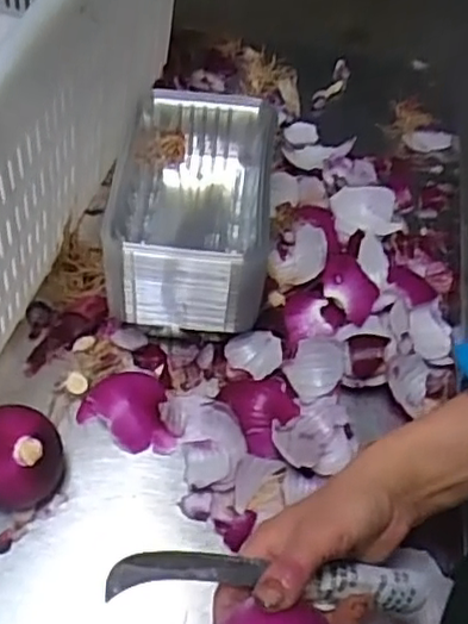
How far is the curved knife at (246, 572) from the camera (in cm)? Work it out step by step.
Opposite edges: (109, 574), (427, 588)
Real size across the line of sight ≈ 19.0 cm
Apparent size = √((427 - 109)² + (588 - 574)²) = 318 px
Focal length ≈ 750 px
Distance from the camera = focal length · real size / apparent size = 750 · 19.0 / 318 = 44.8 cm
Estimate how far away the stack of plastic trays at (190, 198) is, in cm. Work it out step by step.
Opposite edges: (186, 90), (186, 330)
Real size across the line of sight ≈ 20.7 cm
Apparent size = 330 - 90 = 240 px
Distance from the camera = focal length · real size / apparent size = 750 · 20.7 / 240 = 64.7 cm
